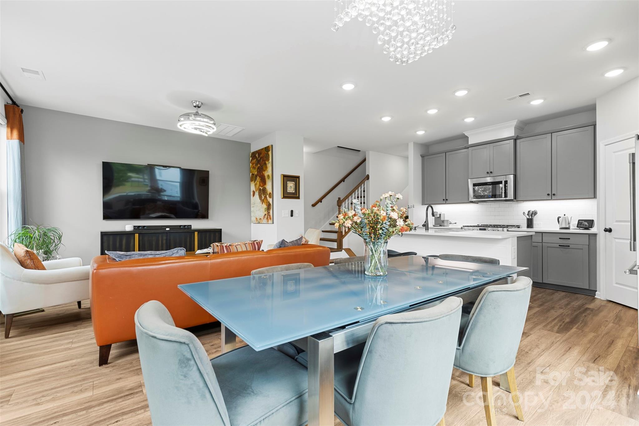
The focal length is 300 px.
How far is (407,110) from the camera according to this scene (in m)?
4.41

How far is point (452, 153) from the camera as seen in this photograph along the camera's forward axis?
19.3 feet

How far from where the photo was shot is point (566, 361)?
7.29 feet

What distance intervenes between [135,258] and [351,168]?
21.9 feet

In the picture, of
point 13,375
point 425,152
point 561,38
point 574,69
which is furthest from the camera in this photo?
point 425,152

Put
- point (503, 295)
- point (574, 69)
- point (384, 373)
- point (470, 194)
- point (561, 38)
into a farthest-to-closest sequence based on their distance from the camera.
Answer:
point (470, 194), point (574, 69), point (561, 38), point (503, 295), point (384, 373)

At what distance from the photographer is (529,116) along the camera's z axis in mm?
4707

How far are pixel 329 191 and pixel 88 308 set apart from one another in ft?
18.1

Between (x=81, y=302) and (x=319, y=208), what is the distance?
201 inches

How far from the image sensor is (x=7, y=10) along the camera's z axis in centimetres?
225

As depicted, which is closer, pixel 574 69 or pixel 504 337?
pixel 504 337

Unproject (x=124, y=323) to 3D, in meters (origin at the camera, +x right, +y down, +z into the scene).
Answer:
(-1.49, 0.84, 2.26)

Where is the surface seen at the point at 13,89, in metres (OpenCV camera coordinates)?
(-3.81, -1.54, 3.67)

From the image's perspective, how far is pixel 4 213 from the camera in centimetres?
371

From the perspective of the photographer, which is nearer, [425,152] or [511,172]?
[511,172]

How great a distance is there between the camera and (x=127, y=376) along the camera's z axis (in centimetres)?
206

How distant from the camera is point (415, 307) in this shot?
1365mm

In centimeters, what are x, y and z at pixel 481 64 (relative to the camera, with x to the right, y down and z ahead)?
(168, -154, 307)

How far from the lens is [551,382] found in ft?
6.39

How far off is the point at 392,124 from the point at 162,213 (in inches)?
172

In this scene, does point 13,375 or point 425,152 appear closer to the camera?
point 13,375

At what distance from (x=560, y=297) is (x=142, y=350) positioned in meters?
4.97

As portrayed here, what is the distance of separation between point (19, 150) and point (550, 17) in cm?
595
